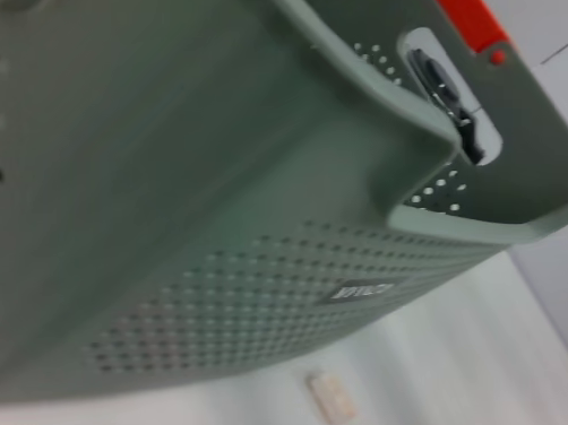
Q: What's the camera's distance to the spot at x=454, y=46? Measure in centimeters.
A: about 47.7 centimeters
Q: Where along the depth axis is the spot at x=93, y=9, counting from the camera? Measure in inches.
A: about 6.0 inches
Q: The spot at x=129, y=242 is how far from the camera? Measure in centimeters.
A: about 18.1 centimeters
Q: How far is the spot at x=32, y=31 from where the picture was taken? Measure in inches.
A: about 6.4 inches
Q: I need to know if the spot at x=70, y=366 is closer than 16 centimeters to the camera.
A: no
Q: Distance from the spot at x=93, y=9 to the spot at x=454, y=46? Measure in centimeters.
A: about 36.6 centimeters
